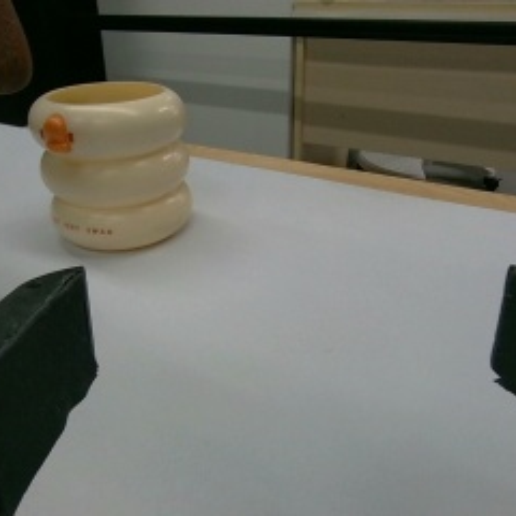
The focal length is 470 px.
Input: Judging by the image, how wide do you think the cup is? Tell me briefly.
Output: 96 millimetres or so.
